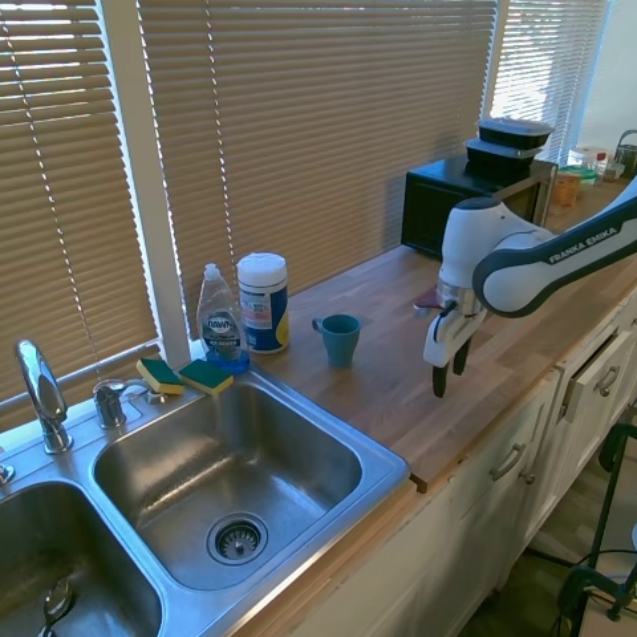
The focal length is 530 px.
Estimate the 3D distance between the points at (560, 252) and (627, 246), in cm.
7.3
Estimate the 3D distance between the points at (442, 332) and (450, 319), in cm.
2.9
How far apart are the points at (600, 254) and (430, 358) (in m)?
0.301
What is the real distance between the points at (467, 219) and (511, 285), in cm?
13.9
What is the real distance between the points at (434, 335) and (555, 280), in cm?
20.6
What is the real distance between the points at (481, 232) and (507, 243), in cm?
4.9
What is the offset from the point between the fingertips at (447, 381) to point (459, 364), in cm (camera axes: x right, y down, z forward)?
2.7, -3.1, 1.7
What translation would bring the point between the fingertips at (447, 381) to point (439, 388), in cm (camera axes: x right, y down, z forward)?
-2.6, 0.6, -4.5
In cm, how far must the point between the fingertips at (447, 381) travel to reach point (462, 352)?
6.1
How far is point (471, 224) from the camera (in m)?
0.800
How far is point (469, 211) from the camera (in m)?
0.798
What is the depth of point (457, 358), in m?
1.010
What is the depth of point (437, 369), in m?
0.926
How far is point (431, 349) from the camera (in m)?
0.863
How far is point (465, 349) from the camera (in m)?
0.991
